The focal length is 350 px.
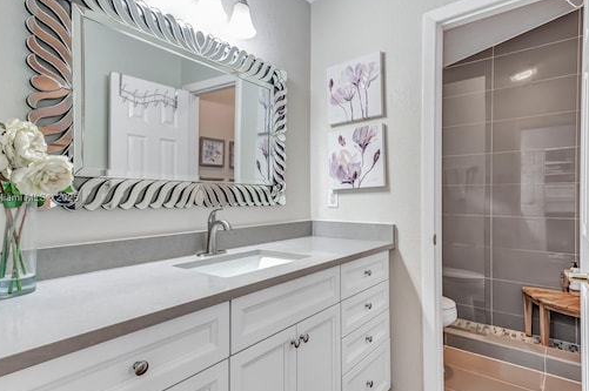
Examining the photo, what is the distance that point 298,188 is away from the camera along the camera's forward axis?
2.18 m

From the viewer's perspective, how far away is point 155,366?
842mm

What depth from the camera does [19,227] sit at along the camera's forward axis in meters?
0.96

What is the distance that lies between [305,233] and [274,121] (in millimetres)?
704

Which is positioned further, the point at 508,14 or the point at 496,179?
the point at 496,179

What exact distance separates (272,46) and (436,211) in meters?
1.30

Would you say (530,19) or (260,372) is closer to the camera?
(260,372)

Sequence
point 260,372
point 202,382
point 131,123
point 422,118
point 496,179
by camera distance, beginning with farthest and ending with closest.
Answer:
1. point 496,179
2. point 422,118
3. point 131,123
4. point 260,372
5. point 202,382

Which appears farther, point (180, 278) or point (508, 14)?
point (508, 14)

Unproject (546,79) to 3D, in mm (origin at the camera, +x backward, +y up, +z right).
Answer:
(-2517, 853, 1847)

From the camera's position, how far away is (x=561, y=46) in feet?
8.07

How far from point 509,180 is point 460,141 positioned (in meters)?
0.50

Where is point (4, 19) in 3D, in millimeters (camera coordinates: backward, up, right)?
(-1083, 530, -871)

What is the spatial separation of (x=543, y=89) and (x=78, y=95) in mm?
2919

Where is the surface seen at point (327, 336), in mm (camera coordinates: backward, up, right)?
(-1410, -572, 136)

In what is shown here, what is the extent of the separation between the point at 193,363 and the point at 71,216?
2.25 ft

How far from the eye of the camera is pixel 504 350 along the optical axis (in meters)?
2.32

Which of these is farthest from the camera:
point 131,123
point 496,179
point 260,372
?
point 496,179

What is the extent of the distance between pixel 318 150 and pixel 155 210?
1119 mm

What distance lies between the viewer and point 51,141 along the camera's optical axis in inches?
46.0

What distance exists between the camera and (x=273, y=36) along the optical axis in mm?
2030

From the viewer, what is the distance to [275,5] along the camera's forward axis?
2.05 m

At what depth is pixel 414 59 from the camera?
183 centimetres
